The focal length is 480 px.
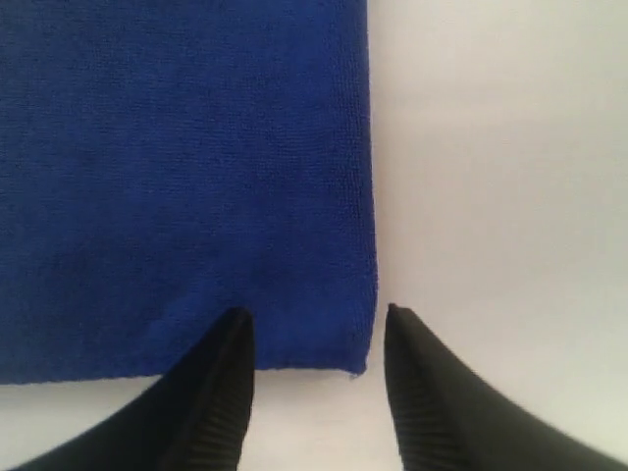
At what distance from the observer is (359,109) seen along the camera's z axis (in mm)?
155

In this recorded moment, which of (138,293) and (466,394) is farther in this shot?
(138,293)

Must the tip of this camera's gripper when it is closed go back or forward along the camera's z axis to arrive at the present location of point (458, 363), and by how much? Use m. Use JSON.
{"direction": "back", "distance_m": 0.030}

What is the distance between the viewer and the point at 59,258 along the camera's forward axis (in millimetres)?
148

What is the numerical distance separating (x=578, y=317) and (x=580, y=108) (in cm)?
7.2

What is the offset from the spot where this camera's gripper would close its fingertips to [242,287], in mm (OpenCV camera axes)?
(-23, -9, 31)

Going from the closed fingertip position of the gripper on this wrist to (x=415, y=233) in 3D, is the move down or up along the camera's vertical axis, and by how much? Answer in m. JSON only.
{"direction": "up", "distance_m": 0.025}

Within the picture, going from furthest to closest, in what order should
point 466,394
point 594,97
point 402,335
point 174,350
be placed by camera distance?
point 594,97, point 174,350, point 402,335, point 466,394

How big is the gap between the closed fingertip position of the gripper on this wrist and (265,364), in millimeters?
40

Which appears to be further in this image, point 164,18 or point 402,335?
point 164,18

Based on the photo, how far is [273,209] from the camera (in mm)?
152

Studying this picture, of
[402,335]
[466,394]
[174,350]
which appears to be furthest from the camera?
[174,350]

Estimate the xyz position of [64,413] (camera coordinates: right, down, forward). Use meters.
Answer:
(-0.078, 0.063, 0.153)

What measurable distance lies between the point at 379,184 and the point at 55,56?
0.365 ft

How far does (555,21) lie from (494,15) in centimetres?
2.2

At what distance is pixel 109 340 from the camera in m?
0.15

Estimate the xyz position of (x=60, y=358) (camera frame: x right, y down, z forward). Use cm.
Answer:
(-7.6, 4.4, 14.7)

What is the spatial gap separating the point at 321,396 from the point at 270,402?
1.6cm

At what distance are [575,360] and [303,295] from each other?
9.3 cm

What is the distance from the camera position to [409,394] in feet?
0.31

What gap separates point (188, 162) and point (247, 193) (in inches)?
0.82

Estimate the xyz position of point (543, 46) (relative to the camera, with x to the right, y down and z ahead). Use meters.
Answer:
(0.082, -0.060, 0.174)

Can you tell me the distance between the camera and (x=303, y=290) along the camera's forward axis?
15.1 cm

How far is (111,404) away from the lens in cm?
15.4

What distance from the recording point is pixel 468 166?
0.17 m

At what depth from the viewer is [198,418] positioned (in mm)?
71

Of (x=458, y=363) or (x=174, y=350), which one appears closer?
(x=458, y=363)
